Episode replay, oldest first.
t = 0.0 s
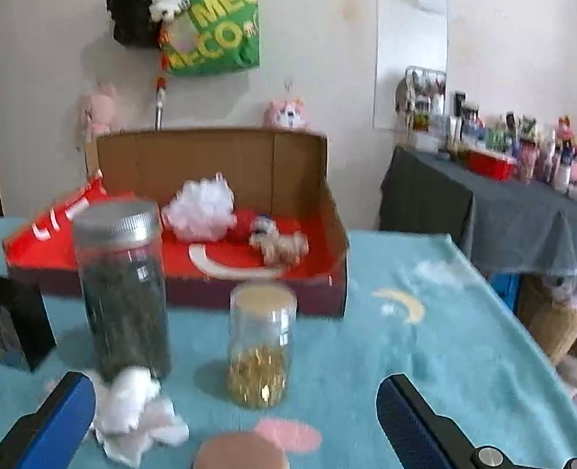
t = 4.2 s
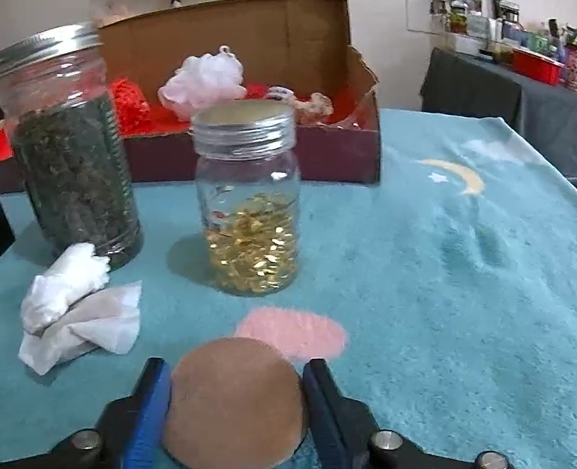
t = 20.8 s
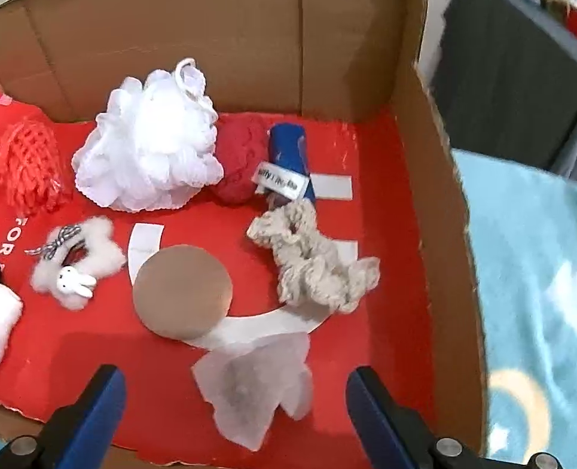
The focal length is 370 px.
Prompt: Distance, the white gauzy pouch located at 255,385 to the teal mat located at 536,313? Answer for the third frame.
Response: 0.188 metres

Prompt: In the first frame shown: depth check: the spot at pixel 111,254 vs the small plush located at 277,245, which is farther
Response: the small plush located at 277,245

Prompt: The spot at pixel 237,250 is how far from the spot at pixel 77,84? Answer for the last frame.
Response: 0.213 metres

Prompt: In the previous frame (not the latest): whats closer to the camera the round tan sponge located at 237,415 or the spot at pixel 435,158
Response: the round tan sponge located at 237,415

